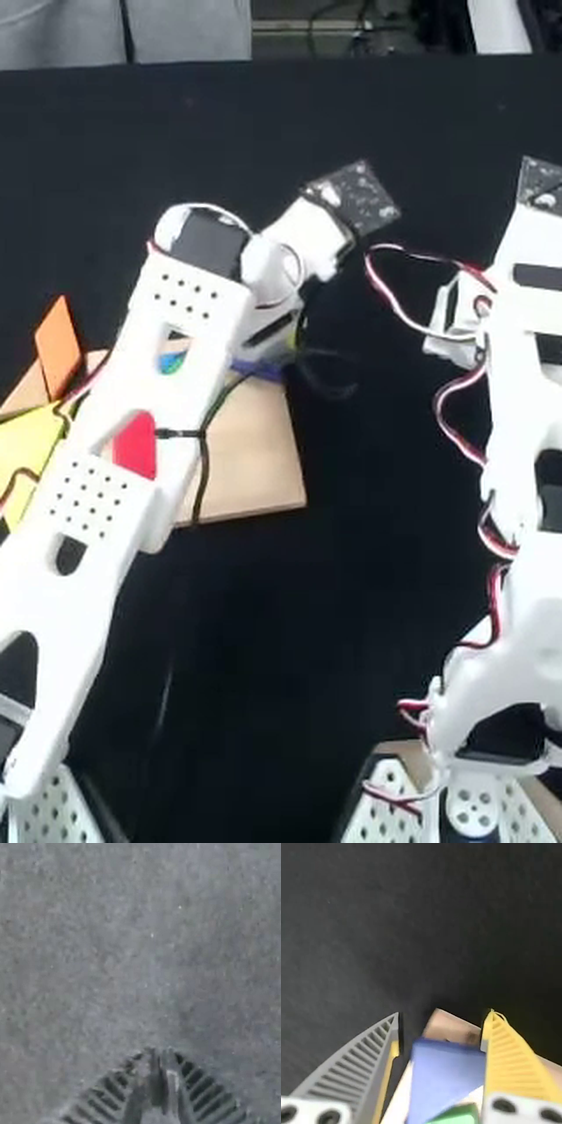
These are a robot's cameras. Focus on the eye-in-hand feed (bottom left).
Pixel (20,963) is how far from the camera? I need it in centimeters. 14.1 centimeters
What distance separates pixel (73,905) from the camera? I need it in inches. 5.3 inches
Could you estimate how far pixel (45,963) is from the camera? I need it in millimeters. 139 millimeters
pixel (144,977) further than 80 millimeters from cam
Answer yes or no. yes
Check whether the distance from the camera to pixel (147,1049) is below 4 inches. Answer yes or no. no
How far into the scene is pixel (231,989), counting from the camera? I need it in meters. 0.127 meters
